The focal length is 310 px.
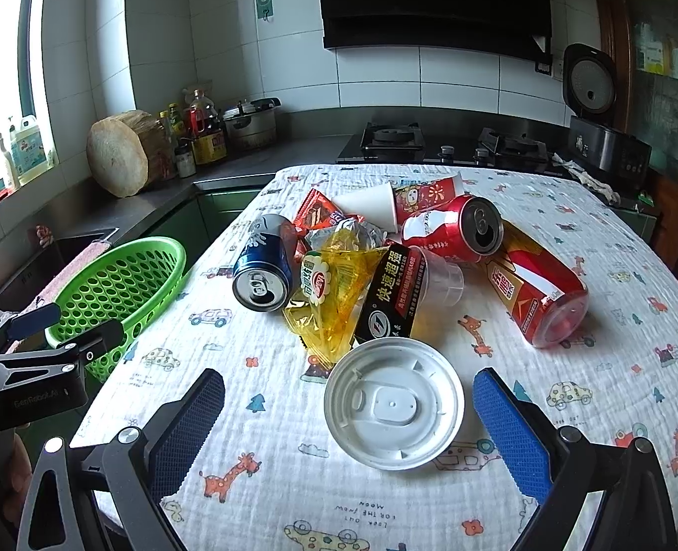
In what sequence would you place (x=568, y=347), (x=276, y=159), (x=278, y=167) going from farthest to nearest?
(x=276, y=159) > (x=278, y=167) > (x=568, y=347)

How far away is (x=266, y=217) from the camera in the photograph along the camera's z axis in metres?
0.340

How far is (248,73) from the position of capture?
1.072 m

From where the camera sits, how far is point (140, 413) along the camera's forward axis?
21.1 cm

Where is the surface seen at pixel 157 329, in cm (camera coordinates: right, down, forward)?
(-20.6, 5.9, 30.0)

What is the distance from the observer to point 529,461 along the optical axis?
6.2 cm

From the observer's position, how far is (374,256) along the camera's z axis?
0.847ft

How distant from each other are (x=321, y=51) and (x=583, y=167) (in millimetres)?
1059

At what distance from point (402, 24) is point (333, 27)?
10.04 inches

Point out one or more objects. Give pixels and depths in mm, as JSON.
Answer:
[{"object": "white paper cup", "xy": [372, 203], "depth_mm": 392}, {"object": "blue can", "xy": [263, 270], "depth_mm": 279}, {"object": "wooden block", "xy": [120, 153], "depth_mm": 752}, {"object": "yellow wrapper", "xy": [332, 295], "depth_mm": 240}, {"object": "red can", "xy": [452, 237], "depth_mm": 257}, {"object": "black packet", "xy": [392, 295], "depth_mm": 251}]

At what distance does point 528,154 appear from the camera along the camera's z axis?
81.0 centimetres

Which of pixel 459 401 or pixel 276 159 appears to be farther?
pixel 276 159

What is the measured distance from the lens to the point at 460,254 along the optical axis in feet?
0.860

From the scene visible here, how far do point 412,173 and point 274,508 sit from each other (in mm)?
654

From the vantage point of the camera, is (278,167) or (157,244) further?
(278,167)

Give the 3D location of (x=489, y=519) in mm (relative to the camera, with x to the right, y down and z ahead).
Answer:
(94, 153, 129)

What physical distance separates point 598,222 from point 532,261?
380 millimetres

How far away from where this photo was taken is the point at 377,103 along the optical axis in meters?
1.094
